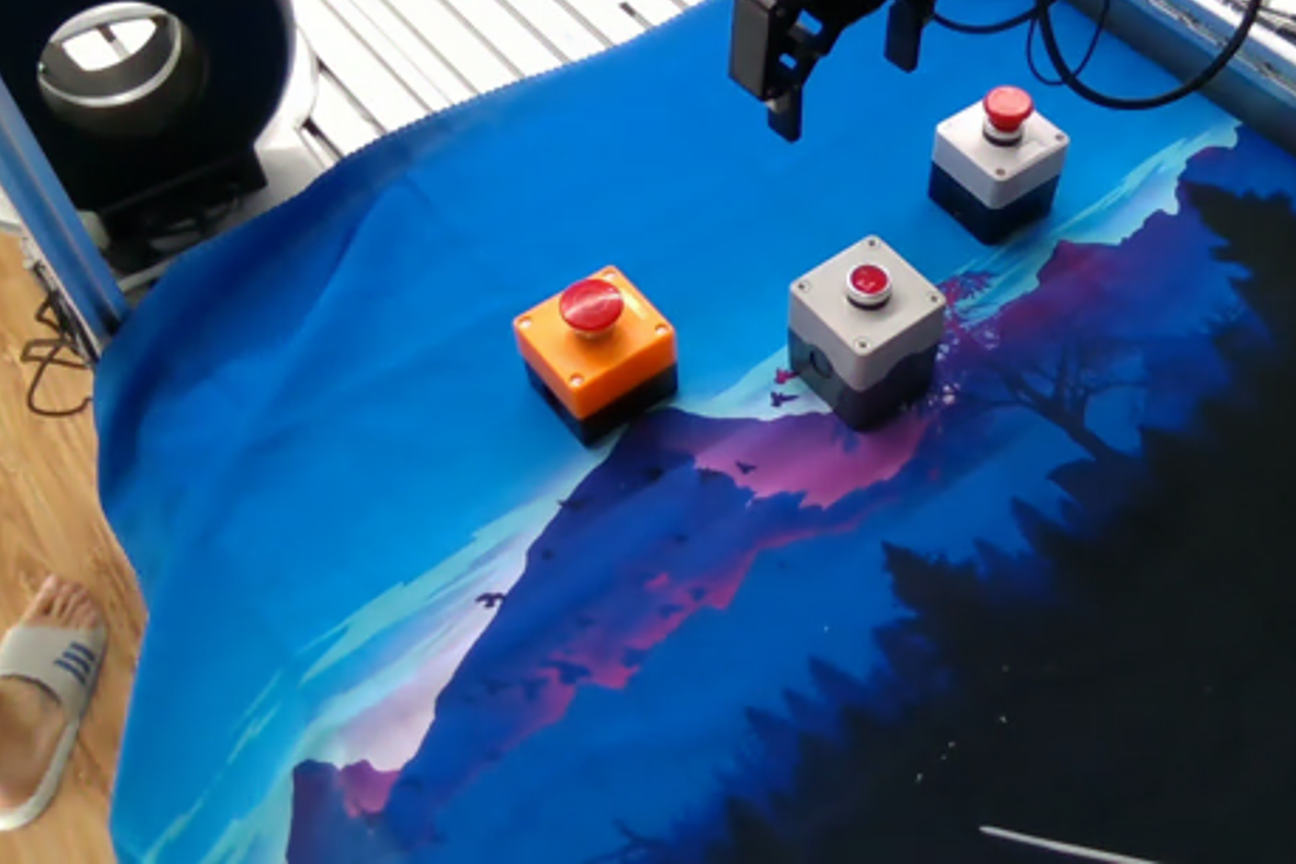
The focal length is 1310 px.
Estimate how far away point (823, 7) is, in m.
0.67
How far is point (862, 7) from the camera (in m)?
0.69
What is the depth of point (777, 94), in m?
0.69
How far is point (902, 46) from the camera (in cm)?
75.4
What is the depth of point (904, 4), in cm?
73.4
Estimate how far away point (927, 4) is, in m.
0.72
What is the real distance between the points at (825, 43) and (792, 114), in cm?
4.7
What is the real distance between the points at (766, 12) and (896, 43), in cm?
14.0
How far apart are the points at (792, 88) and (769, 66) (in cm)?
3.3
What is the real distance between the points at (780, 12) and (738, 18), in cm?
2.6
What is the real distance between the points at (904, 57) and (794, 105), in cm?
9.3
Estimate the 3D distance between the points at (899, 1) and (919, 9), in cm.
1.6
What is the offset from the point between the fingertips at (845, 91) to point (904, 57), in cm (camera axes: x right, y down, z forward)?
3.5, -2.2, 1.3
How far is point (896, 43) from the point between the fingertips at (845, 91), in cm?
4.4
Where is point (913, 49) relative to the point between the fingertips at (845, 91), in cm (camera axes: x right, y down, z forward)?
3.9, -2.5, 0.3
